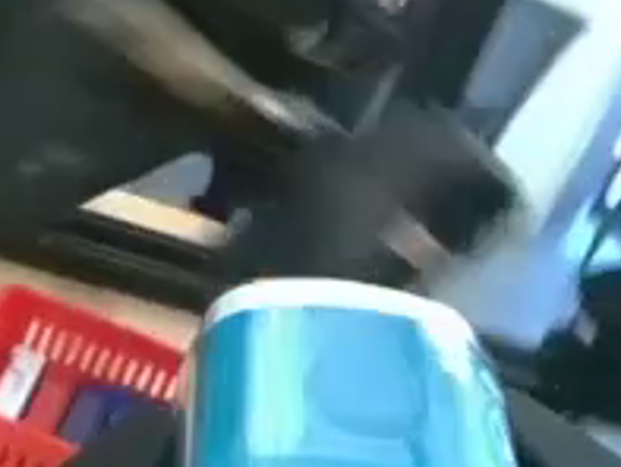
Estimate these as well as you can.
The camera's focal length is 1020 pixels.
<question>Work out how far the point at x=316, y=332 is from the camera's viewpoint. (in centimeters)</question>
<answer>9.3 cm</answer>
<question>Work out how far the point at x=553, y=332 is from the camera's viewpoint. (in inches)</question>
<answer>32.2 in</answer>
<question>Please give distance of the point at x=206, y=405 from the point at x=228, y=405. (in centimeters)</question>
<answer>0.3 cm</answer>
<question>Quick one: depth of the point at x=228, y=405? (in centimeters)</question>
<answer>8.4 cm</answer>
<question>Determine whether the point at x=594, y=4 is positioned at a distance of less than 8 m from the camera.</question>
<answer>Yes</answer>
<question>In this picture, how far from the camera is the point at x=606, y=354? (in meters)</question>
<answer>0.781 m</answer>
